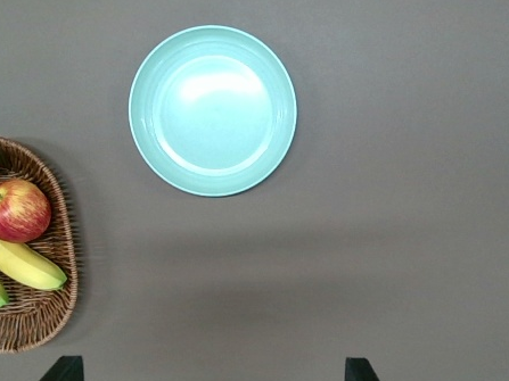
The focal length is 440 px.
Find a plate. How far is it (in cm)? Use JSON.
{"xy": [211, 98], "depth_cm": 53.4}
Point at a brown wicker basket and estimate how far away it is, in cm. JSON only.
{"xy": [16, 326], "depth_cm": 57.4}
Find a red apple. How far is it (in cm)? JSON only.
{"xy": [14, 209], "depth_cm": 49.2}
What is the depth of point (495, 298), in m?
0.562
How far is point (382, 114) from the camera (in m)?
0.535
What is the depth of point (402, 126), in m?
0.536
